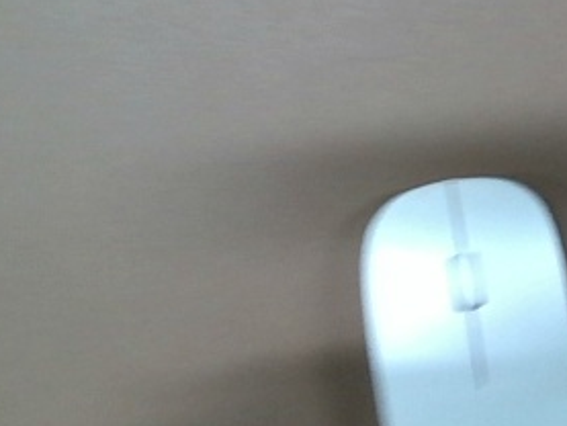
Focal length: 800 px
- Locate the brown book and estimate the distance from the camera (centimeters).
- I can't see the brown book here.
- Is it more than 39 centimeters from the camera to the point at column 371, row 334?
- no
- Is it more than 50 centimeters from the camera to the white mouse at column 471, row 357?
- no
